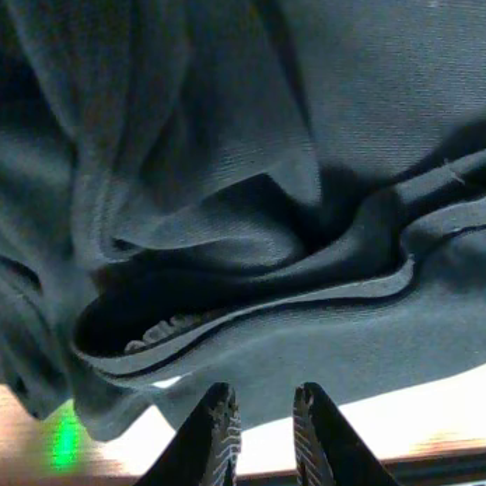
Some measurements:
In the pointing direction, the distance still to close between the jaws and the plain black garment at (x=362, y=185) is 7 centimetres.
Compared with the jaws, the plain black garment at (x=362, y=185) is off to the right.
